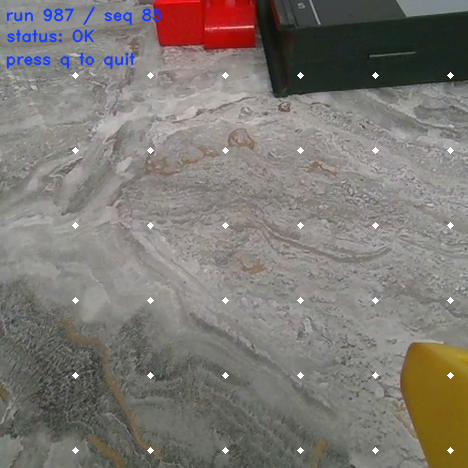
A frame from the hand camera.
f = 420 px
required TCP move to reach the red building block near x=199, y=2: right: 0.6 cm, then up: 7.7 cm, then forward: 20.7 cm
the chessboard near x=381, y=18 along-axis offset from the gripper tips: 14.8 cm
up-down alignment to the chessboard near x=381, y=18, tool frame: up: 6.9 cm
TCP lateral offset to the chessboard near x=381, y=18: right: 9.1 cm
